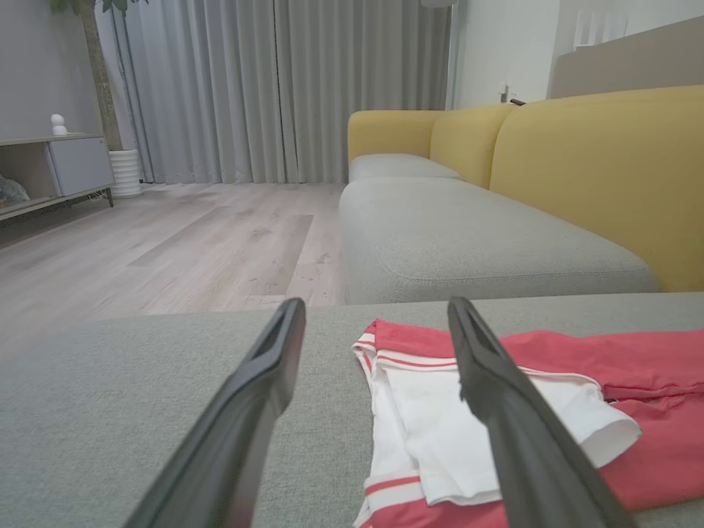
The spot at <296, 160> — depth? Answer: Roughly 361 cm.
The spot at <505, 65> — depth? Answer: Roughly 210 cm.
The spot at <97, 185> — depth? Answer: Roughly 248 cm.
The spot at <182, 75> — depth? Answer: Roughly 335 cm.
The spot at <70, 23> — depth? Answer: Roughly 268 cm.
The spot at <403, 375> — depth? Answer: Roughly 26 cm.
